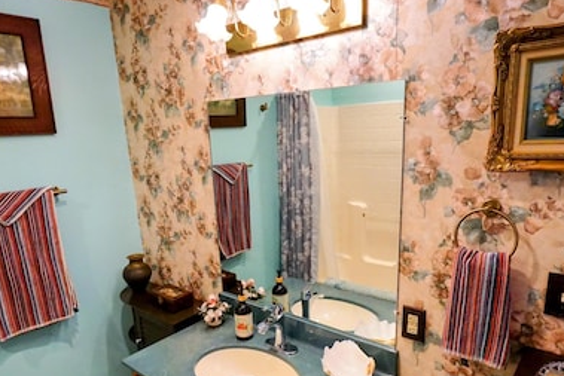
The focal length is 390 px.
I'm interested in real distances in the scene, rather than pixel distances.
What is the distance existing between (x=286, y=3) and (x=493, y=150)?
87 cm

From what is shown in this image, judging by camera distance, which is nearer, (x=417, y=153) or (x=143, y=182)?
(x=417, y=153)

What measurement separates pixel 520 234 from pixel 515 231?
0.02 meters

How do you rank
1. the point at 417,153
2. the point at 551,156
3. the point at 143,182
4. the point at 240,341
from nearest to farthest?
the point at 551,156
the point at 417,153
the point at 240,341
the point at 143,182

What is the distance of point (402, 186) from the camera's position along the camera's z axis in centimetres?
126

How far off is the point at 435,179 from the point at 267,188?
0.74 m

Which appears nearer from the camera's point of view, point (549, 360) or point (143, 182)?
point (549, 360)

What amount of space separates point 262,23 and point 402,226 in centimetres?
88

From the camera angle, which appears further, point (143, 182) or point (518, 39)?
point (143, 182)

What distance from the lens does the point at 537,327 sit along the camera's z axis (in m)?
1.05

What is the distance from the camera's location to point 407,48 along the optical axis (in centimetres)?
121

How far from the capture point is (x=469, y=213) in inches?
44.4

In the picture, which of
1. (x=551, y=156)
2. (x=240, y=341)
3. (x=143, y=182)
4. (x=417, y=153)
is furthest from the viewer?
(x=143, y=182)

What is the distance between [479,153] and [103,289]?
6.77ft

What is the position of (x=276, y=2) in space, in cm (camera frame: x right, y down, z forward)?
(-2, -64, 145)

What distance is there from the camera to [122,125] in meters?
2.29

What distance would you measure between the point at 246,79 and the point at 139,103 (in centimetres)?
82

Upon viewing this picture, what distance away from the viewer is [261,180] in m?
1.72

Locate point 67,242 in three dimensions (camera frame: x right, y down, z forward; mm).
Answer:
(-1145, 302, 2053)

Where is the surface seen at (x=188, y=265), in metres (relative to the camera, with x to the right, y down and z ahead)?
(-0.51, 0.43, 2.07)

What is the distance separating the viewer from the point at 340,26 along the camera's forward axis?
1314 mm

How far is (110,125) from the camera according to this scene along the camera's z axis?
2.23m

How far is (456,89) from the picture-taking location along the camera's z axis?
3.72 feet
